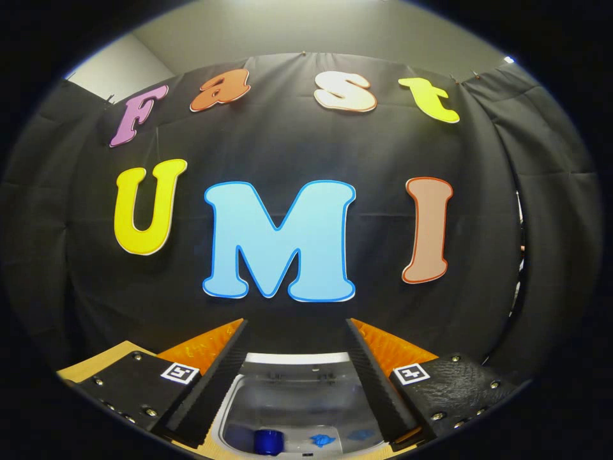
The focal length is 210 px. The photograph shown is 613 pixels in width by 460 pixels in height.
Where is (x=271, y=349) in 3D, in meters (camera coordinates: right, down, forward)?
(-0.086, 0.346, 0.434)

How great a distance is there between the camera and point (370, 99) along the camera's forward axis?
0.468 m

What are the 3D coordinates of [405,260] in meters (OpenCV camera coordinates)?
(0.238, 0.081, 0.445)

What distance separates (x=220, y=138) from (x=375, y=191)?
0.426m

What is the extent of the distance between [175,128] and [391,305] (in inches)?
33.69

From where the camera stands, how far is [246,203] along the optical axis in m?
0.434

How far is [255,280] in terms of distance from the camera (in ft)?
1.383

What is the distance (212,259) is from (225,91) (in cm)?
60.2

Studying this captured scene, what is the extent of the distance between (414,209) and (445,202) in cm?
11.0

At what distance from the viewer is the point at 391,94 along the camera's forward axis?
0.468 m

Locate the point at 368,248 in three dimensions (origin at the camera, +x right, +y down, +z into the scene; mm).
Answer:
(139, 45, 436)

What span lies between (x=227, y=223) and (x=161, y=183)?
259mm

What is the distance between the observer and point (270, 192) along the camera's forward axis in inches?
17.34

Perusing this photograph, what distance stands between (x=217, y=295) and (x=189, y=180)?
33.6cm

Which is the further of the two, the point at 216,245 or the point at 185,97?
the point at 185,97

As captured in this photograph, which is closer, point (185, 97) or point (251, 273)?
point (251, 273)

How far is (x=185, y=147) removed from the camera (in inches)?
18.14

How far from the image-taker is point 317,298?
0.420 meters

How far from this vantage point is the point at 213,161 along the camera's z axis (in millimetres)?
454

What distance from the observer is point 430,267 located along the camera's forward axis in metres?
0.450
